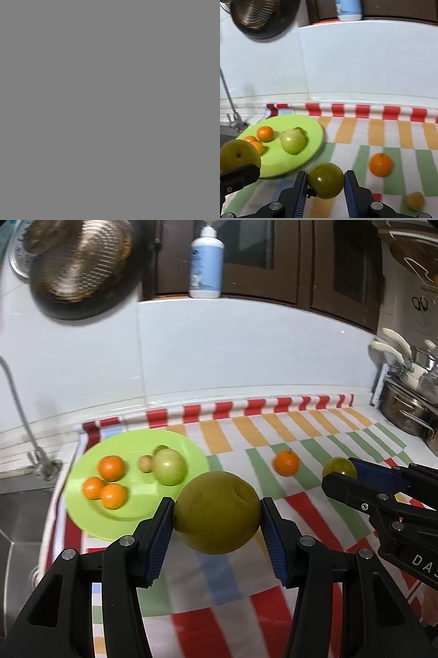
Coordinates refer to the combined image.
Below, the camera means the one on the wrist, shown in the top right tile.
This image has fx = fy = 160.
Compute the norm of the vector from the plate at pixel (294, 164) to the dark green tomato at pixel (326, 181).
They're about 18.8 centimetres apart.
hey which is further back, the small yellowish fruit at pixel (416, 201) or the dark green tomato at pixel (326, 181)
The small yellowish fruit.
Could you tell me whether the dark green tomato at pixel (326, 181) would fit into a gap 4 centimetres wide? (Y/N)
Y
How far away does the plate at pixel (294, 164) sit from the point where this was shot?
Around 28.7 centimetres.
